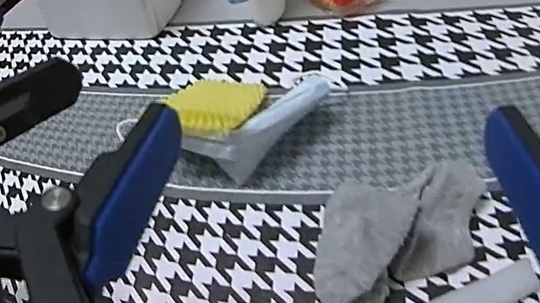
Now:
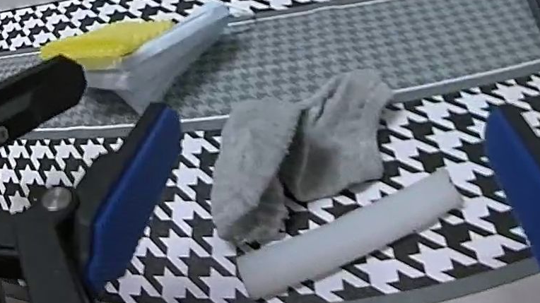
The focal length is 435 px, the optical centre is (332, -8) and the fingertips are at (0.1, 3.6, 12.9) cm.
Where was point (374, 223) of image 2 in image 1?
out of view
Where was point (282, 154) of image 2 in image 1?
[398, 246]
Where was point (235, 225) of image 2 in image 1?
out of view
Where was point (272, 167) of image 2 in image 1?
[388, 257]
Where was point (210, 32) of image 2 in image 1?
[310, 106]
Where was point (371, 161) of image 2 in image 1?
[464, 248]
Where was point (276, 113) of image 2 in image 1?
[391, 207]
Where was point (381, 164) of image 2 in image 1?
[472, 251]
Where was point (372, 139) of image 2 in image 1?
[465, 227]
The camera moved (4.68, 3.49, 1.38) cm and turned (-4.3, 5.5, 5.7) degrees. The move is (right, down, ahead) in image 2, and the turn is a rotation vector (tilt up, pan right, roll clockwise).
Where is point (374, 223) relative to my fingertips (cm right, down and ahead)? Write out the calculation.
In image 1: out of view, so can't triangulate
Depth by eye ≈ 17.2 cm
Right of the camera ≈ 1.9 cm
Down from the camera ≈ 10.2 cm
From the fingertips = (right, down, depth) − fingertips = (1.9, 10.2, 17.2) − (0.1, 3.6, 12.9) = (1.8, 6.6, 4.3) cm
Would the fingertips close on that exact spot? no
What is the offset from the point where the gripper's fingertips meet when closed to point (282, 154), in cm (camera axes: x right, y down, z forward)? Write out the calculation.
In image 1: (398, 246)
Lens distortion: too large to triangulate
Depth by eye ≈ 18.2 cm
Right of the camera ≈ -2.2 cm
Down from the camera ≈ 7.2 cm
From the fingertips = (right, down, depth) − fingertips = (-2.2, 7.2, 18.2) − (0.1, 3.6, 12.9) = (-2.3, 3.6, 5.3) cm
Would the fingertips close on that exact spot? no
